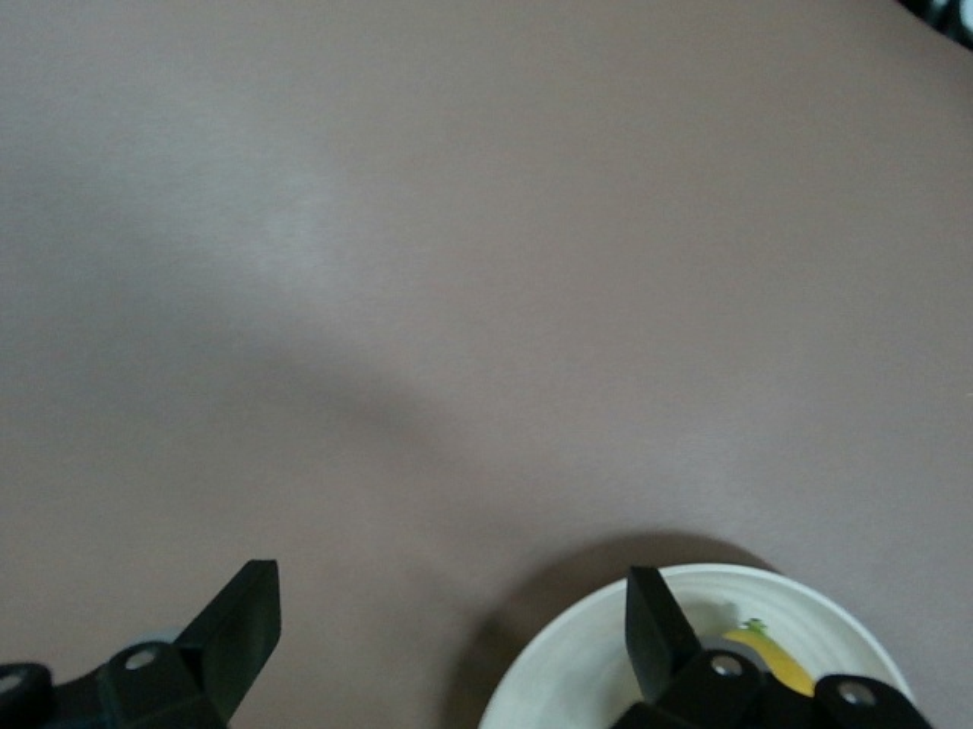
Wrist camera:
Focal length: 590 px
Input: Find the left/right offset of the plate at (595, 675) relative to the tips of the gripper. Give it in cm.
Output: 5.5 centimeters to the right
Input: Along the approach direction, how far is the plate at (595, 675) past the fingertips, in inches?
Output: About 3.3 inches
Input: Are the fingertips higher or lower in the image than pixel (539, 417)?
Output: Lower
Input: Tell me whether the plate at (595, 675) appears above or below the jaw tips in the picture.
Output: Below
